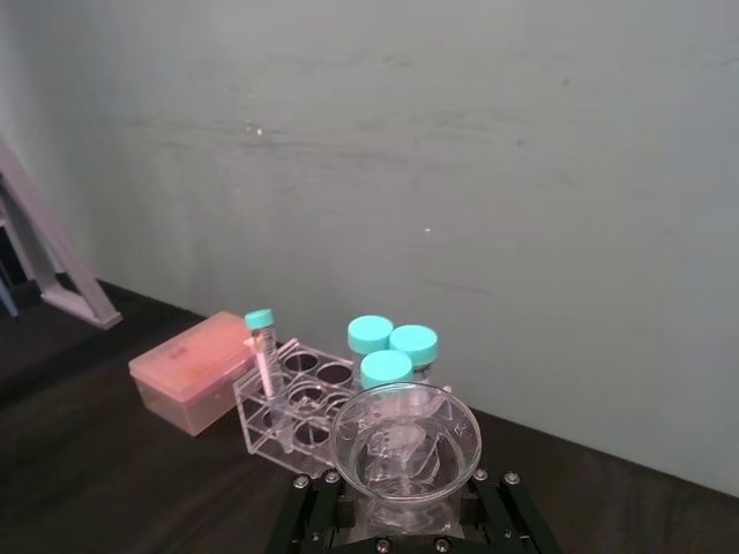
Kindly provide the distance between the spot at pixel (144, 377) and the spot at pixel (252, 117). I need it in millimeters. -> 527 mm
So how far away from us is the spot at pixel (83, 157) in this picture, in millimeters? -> 1138 mm
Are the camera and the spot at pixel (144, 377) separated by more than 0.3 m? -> yes
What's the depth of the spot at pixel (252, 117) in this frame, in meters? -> 0.79 m
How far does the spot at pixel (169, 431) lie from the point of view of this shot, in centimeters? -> 42 cm
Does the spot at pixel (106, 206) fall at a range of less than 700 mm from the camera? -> no
